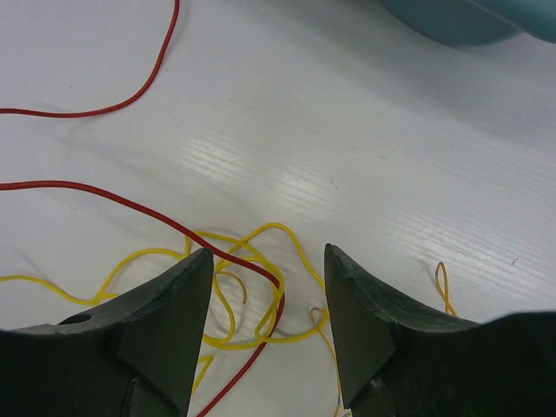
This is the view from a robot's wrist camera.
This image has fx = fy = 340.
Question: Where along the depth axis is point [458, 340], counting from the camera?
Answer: 4.3 cm

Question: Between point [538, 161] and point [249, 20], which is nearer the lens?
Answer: point [538, 161]

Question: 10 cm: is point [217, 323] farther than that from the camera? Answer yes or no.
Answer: yes

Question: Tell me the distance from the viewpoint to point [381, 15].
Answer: 22.1 cm

